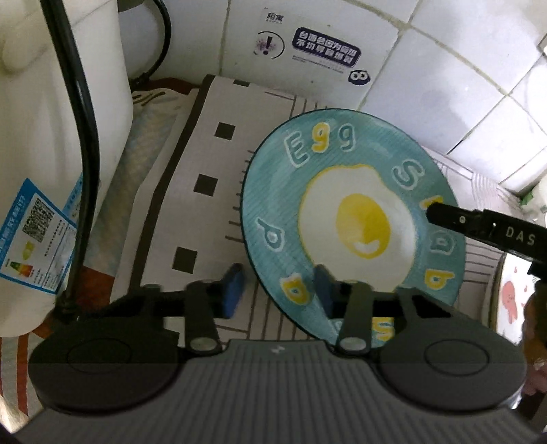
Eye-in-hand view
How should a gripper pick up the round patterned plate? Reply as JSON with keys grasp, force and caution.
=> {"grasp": "pinch the rim at one edge", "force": "gentle but firm", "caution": "may be breakable, so don't knock it against the wall or drop it"}
is the teal plate at (342, 219) closer than 40cm to the camera
=> Yes
Give me the direct distance from the teal plate at (342, 219) to pixel (231, 260). Answer in a sentence.
=> Measured in 3D, the distance from the teal plate at (342, 219) to pixel (231, 260) is 9.1cm.
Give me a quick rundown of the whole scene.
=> A teal plate with a fried-egg design and yellow and white lettering sits on a light surface with a dark checkered strip, close to a white tiled wall. A black gripper is in the foreground, with a white container and a black cable on the left. Part of another white round item with a reddish pattern shows at the right edge.
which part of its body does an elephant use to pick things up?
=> An elephant picks things up with its trunk.
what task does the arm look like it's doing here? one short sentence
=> It looks like it's reaching for a plate, either to pick it up or having just set it down.
